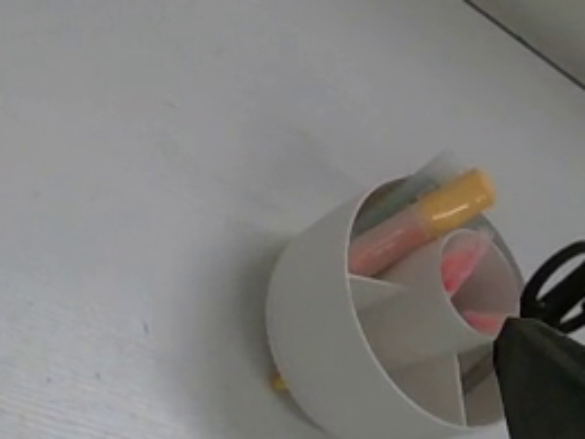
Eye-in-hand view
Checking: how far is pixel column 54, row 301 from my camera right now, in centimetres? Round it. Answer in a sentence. The estimated depth of pixel column 54, row 301 from the camera is 44 centimeters.
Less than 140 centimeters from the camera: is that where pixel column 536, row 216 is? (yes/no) Yes.
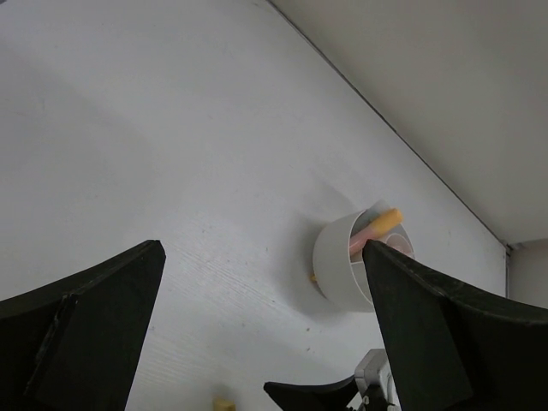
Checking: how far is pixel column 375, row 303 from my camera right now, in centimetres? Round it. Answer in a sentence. The estimated depth of pixel column 375, row 303 from the camera is 14 centimeters.
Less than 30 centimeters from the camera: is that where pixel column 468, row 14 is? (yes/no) No.
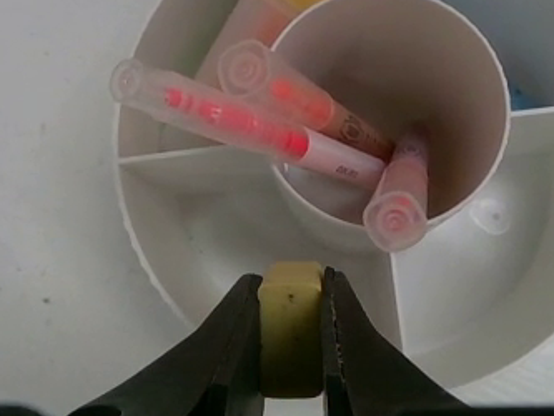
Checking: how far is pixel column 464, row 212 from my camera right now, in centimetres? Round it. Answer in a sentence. The estimated depth of pixel column 464, row 212 from the camera is 25 centimeters.
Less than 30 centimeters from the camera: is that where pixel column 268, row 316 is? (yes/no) Yes.
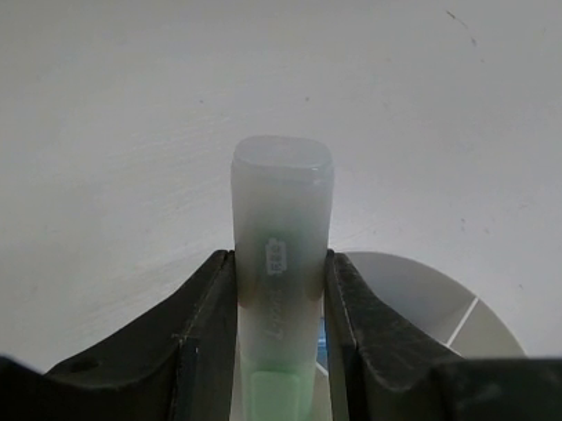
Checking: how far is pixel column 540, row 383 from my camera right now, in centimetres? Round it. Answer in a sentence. The estimated depth of pixel column 540, row 383 from the camera is 3 centimeters.
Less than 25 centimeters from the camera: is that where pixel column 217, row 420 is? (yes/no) Yes.
